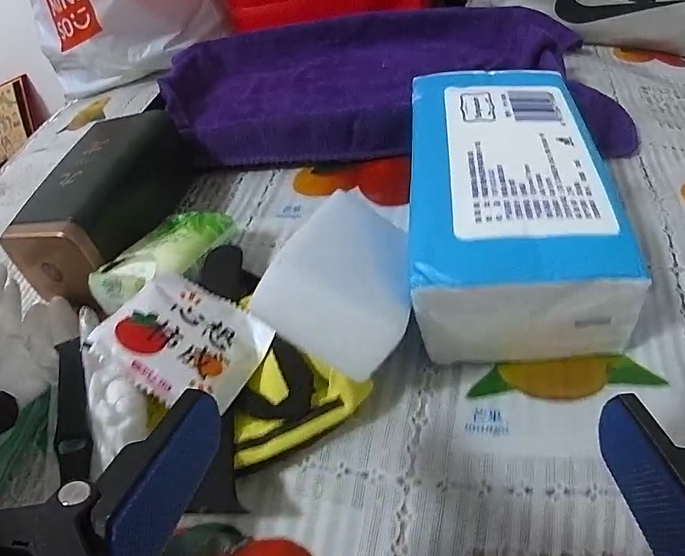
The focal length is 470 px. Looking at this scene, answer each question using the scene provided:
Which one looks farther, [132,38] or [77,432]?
[132,38]

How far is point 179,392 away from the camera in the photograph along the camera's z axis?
16.7cm

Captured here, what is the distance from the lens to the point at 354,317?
0.518 ft

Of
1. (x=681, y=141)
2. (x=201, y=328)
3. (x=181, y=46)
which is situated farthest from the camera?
(x=181, y=46)

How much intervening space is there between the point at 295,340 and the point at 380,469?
0.059 meters

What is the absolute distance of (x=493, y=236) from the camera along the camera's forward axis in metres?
0.161

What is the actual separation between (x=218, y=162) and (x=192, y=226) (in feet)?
0.287

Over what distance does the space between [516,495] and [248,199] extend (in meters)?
0.234

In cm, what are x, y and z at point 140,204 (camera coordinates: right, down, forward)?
(-12.3, -4.3, 26.5)

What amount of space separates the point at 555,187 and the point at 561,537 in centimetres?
13.4

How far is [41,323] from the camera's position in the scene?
236 mm

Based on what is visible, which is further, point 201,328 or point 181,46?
point 181,46

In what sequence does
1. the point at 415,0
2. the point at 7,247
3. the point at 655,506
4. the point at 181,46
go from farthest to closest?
the point at 181,46 > the point at 415,0 > the point at 7,247 > the point at 655,506

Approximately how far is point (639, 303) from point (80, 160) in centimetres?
31.3

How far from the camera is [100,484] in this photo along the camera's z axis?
7.3 centimetres

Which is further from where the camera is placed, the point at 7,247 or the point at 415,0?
the point at 415,0

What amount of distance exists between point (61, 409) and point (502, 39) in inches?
17.25

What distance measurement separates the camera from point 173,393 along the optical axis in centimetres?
16.5

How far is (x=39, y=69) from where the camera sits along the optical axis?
0.707 meters

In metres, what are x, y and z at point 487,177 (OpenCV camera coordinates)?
(0.058, -0.041, 0.181)

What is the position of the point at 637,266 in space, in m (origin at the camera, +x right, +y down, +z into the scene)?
(0.102, -0.003, 0.142)

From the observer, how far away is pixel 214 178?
0.325 metres

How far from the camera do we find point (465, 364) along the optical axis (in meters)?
0.192
